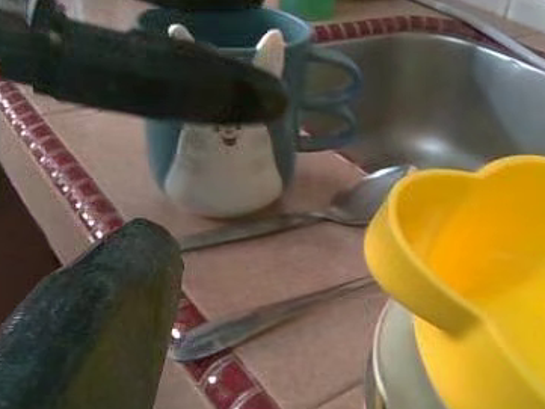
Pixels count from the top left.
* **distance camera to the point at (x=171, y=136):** 30 centimeters.
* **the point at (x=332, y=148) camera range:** 33 centimeters.
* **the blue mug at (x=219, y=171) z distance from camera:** 30 centimeters.
